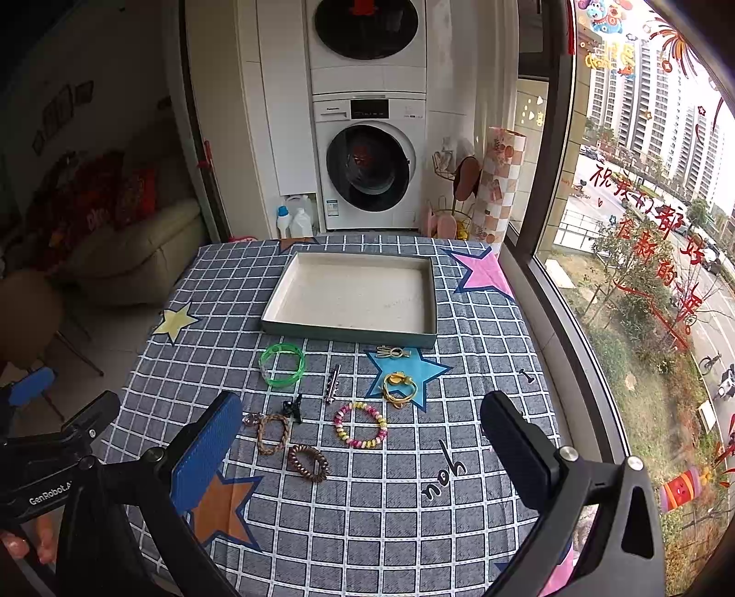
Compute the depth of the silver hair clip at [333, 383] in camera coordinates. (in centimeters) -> 39.8
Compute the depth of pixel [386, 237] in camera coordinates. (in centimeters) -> 67.1
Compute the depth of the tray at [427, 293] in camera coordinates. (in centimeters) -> 52.5
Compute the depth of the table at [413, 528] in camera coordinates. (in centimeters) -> 25.6
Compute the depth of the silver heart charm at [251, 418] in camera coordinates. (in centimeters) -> 36.3
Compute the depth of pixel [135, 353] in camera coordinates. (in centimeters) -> 111.7
